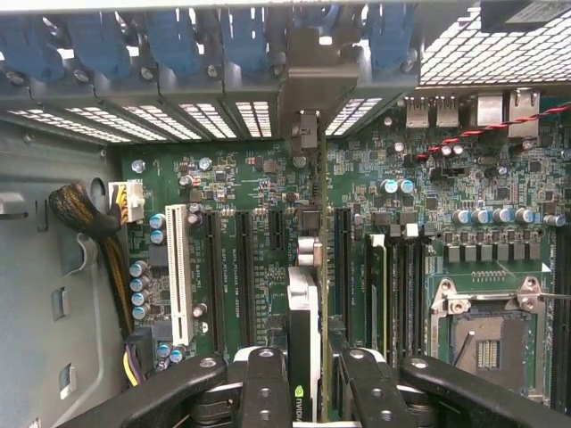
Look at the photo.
Input: How far apart are pixel 562,146 and pixel 23,184 in real space, point to point? Reply in plain English.
Output: About 11.7 inches apart.
Input: Is pixel 23,184 in front of pixel 562,146, as seen from the camera? Yes or no?
Output: Yes
Input: What's the camera's distance to pixel 488,65? Reply in plain English.
Output: It's about 6.1 inches away.
Input: In this picture, how far from the camera is pixel 132,199? Reply in plain English.
Output: I'd say 8.0 inches.
Input: How much distance lies between pixel 154,226 and pixel 488,65, point to point? Reply in plain English.
Output: It comes to 7.7 inches.
Input: is pixel 551,375 closer than 13 inches to the camera
Yes or no?
Output: Yes
Input: From the viewpoint of this shot, is pixel 455,275 under 5 inches away? Yes or no?
Output: No
Input: What's the depth to pixel 154,226? Reply in plain English.
Output: Somewhere near 8.5 inches.
